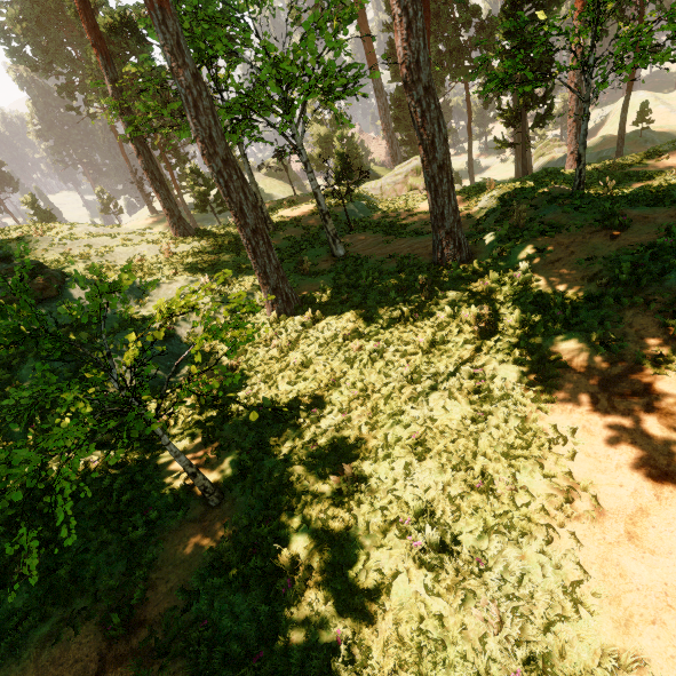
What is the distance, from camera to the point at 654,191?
13118 millimetres

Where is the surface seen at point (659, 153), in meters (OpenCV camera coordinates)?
(20.77, -11.91, 22.79)

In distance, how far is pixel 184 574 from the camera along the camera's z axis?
655 centimetres

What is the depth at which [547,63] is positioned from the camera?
24961mm

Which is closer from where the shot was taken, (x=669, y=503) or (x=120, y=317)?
(x=669, y=503)

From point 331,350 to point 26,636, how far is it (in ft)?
26.5

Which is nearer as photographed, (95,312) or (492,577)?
(492,577)

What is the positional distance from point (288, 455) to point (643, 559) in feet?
19.5

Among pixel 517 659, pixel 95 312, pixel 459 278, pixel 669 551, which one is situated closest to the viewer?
pixel 517 659

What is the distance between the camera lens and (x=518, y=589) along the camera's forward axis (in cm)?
478

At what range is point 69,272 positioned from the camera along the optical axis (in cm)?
1679

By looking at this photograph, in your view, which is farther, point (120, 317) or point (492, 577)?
point (120, 317)

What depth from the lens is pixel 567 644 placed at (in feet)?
13.9

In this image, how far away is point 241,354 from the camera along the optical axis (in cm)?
1214

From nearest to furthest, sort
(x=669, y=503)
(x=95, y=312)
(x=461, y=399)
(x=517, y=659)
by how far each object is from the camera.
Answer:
(x=517, y=659) → (x=669, y=503) → (x=95, y=312) → (x=461, y=399)

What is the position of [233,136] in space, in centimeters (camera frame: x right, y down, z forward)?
(-373, -726, 1306)

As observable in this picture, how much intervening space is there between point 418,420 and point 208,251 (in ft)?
53.6

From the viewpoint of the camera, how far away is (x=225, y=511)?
738 cm

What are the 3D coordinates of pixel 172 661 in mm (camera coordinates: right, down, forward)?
(-2392, 4676, 5496)

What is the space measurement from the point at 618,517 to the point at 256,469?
6.39 m

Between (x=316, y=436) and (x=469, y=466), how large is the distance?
333 cm

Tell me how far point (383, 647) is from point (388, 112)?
48.9m

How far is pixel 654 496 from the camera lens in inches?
201
